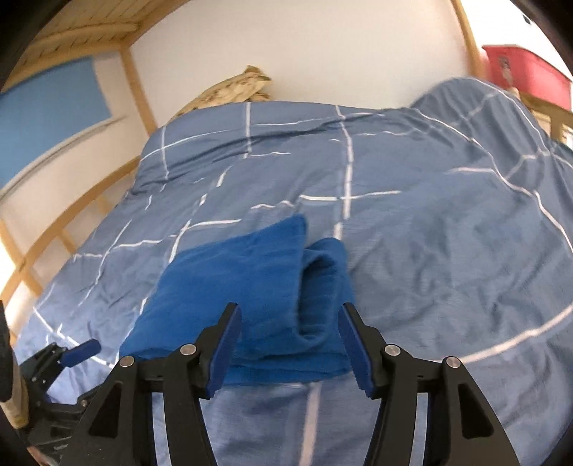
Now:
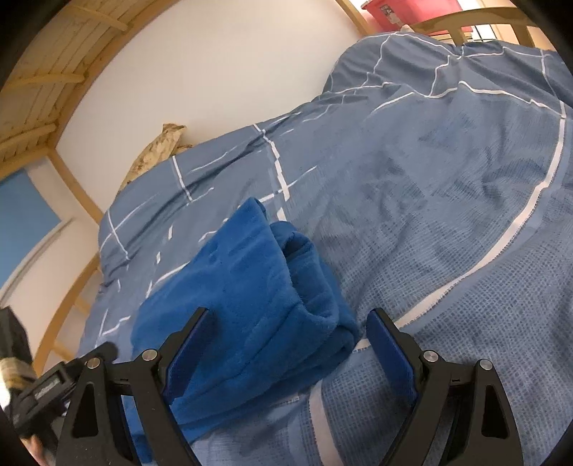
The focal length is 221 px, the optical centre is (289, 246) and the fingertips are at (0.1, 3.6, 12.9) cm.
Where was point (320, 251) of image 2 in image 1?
[358, 284]
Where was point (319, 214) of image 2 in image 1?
[369, 246]
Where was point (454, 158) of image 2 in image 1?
[491, 265]
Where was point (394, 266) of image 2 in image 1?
[405, 331]
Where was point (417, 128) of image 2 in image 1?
[479, 215]
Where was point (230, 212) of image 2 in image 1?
[291, 194]
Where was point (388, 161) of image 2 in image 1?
[442, 235]
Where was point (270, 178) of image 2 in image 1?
[338, 179]
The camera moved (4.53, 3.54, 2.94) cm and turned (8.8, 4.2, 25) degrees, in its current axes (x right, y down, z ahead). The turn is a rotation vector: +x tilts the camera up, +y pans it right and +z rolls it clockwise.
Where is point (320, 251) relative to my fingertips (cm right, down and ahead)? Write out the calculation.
Match in image 1: (358, 284)
Lens distortion: too large to triangulate
Depth by eye ≈ 17.9 cm
Right of the camera = (x - centre x) × depth / focal length = (320 - 289) × 17.9 / 221 = 2.5 cm
Down from the camera = (y - centre y) × depth / focal length = (251 - 246) × 17.9 / 221 = 0.4 cm
From the fingertips = (right, down, depth) - fingertips = (2.5, 0.4, 17.9) - (0.1, 3.6, 12.9) = (2.4, -3.2, 5.0) cm
Between the fingers? no
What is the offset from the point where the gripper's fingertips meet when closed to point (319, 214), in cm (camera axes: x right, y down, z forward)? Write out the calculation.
Match in image 1: (369, 246)
Lens distortion: small
With the camera's turn undone = (369, 246) rotated by (-8.8, -4.2, -25) degrees = (352, 249)
Shift in y = 249 - 214 = 35 px
Pixels from centre = 249 - 246 = 3 px
Depth = (focal length × move down - pixels from centre × move ahead) / shift = (221 × 3.54 - 3 × 2.94) / 35 = (782.34 - 8.82) / 35 = 773.52 / 35 = 22.1 cm
Right of the camera = (x - centre x) × depth / focal length = (319 - 289) × 22.1 / 221 = 3.0 cm
Down from the camera = (y - centre y) × depth / focal length = (214 - 246) × 22.1 / 221 = -3.2 cm
From the fingertips = (right, down, depth) - fingertips = (3.0, -3.2, 22.1) - (0.1, 3.6, 12.9) = (2.9, -6.8, 9.2) cm
Between the fingers? no
